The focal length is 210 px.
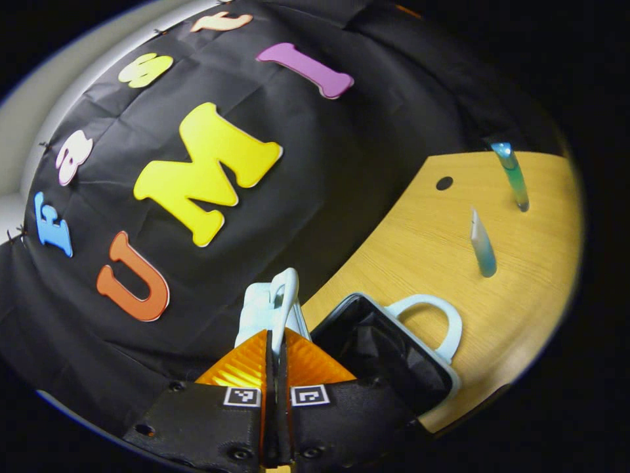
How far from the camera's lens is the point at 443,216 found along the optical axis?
413 millimetres

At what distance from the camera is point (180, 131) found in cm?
39.4

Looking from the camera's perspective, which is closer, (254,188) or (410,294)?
(410,294)

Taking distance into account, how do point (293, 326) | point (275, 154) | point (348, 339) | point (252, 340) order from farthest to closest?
point (275, 154)
point (348, 339)
point (293, 326)
point (252, 340)

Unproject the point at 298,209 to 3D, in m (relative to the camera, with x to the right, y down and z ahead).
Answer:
(-0.039, -0.075, 0.499)

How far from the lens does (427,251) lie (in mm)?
395

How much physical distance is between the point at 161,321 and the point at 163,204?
42.8cm

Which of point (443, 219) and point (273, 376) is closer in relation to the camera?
point (273, 376)

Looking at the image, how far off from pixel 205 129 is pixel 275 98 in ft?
0.666

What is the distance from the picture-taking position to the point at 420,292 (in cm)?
34.2

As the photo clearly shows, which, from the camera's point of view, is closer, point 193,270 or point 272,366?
point 272,366

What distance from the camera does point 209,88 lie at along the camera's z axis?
38.1 cm

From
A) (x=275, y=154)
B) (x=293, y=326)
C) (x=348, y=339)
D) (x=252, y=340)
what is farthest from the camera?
(x=275, y=154)

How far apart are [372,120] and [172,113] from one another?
558mm

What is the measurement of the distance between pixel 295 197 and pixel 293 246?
13.8 cm

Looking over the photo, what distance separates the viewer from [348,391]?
62 millimetres

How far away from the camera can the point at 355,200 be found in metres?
0.529

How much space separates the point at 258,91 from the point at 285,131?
0.162m

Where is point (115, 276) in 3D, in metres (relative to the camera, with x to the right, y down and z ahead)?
(-0.635, 0.152, 0.431)

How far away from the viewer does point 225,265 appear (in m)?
0.492

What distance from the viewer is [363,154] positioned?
504 mm

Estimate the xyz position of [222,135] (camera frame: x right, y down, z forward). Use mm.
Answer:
(-215, -286, 421)

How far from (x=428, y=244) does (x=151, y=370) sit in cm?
107.5
